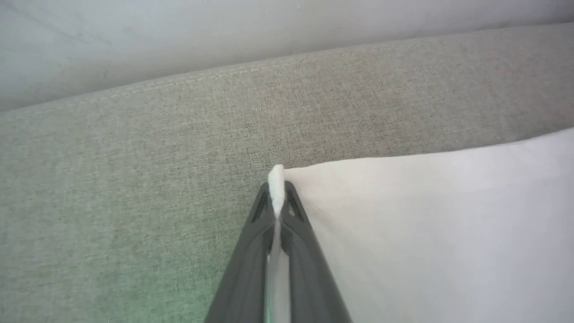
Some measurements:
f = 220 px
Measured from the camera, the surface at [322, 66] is 13.7 cm away.
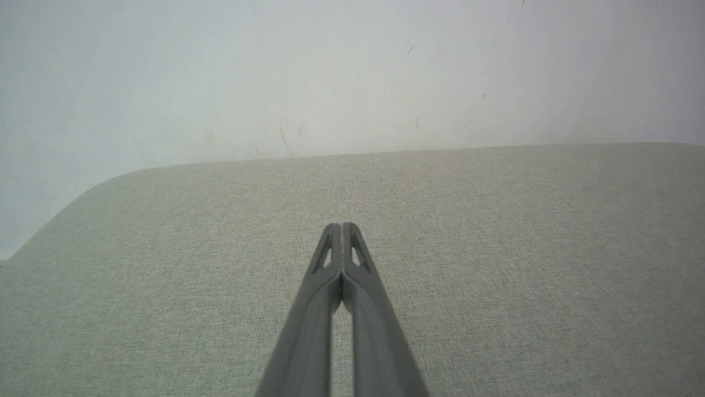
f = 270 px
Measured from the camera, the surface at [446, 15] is 42.9 cm away.
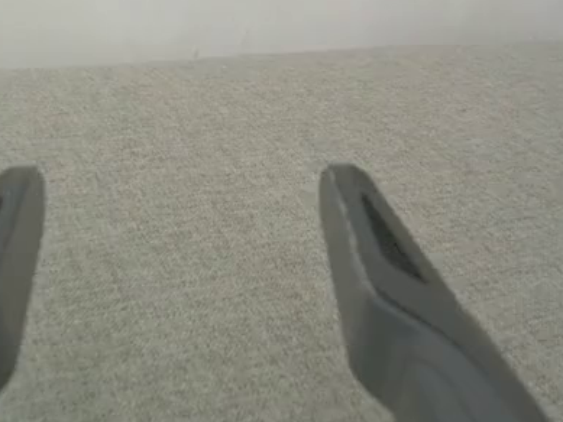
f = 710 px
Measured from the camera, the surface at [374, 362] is 8.4 cm away.
